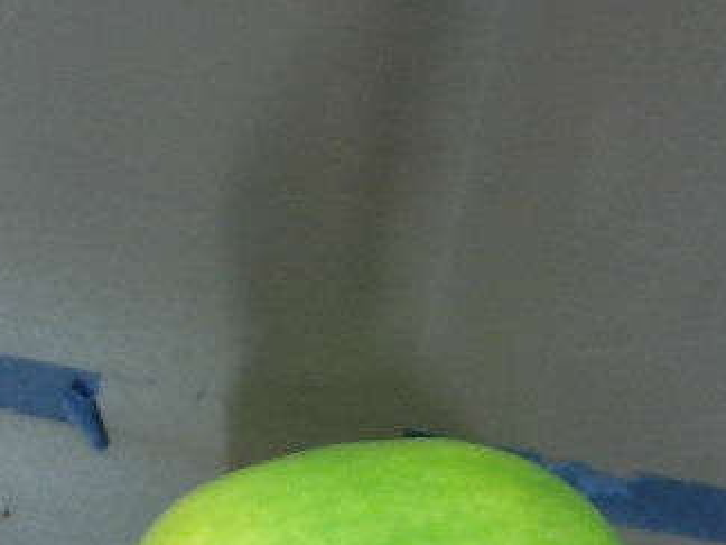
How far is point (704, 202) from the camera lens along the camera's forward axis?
15.8 cm

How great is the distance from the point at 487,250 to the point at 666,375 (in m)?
0.035

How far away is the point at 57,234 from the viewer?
0.531 feet

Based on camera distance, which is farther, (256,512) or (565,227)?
(565,227)

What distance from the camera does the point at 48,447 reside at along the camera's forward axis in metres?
0.172

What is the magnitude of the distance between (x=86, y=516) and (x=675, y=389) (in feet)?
0.329

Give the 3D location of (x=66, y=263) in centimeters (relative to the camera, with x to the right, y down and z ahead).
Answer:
(-4.7, -0.1, 16.3)

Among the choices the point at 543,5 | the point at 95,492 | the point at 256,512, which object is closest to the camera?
the point at 256,512

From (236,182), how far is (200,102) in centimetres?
1.3

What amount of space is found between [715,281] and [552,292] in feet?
0.080

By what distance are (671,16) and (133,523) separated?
118mm

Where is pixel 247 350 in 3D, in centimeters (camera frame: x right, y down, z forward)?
(-1.9, 1.3, 16.6)

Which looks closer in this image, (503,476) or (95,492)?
(503,476)

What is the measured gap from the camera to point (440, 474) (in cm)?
13.2

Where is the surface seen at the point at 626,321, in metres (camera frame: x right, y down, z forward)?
(0.041, 0.008, 0.163)

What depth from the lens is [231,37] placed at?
0.153m

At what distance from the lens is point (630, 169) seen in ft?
0.515

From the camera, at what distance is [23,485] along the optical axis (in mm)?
174

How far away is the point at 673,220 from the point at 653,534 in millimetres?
53

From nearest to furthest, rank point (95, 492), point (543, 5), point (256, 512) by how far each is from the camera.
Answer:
point (256, 512) → point (543, 5) → point (95, 492)

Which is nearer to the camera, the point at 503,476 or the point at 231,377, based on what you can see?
the point at 503,476

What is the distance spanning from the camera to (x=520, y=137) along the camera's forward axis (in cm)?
15.6

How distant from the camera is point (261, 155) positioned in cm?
15.8
